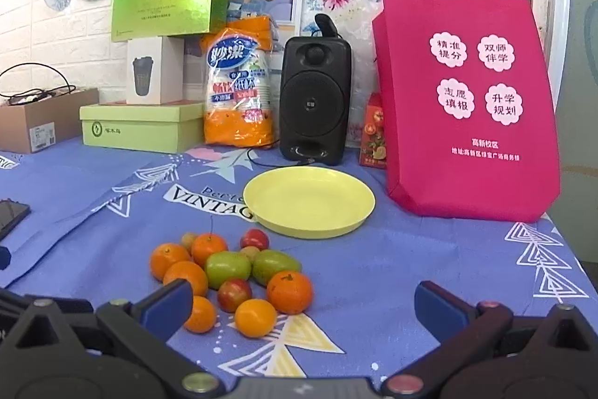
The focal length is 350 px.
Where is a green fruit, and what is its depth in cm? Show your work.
Location: (270, 261)
Endpoints: (252, 273), (291, 257)
Apparent span = √((291 - 252)² + (273 - 257)²) = 42 px
Real span ≈ 3.9 cm
Distance from the camera = focal length · real span / apparent span = 350 · 3.9 / 42 = 32.5 cm
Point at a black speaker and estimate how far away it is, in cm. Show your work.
Location: (317, 65)
Endpoints: (281, 86), (349, 91)
Apparent span = √((349 - 281)² + (91 - 86)²) = 68 px
Real span ≈ 11.5 cm
Distance from the camera = focal length · real span / apparent span = 350 · 11.5 / 68 = 59.2 cm
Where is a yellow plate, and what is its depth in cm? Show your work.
Location: (310, 202)
Endpoints: (244, 202), (374, 202)
Apparent span = 374 - 244 = 130 px
Real span ≈ 16.9 cm
Distance from the camera = focal length · real span / apparent span = 350 · 16.9 / 130 = 45.5 cm
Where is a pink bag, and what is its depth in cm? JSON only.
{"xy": [463, 73], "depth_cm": 48.0}
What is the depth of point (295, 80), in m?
0.557
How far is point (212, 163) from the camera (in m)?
0.578
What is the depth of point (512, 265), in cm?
35.0
